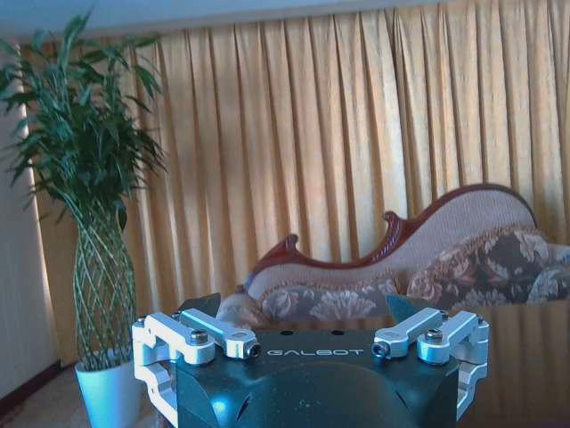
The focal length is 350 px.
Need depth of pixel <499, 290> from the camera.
about 1.63 m

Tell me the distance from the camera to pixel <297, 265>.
about 1.95 m

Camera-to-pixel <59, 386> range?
about 2.33 m

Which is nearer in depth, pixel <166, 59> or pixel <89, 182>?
pixel <89, 182>

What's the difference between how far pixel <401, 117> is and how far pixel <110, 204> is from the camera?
about 0.61 m

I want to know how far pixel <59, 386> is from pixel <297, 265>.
about 1.84 m

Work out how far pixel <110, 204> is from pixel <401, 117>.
about 1.93 m

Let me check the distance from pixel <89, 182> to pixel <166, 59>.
about 1.19 m

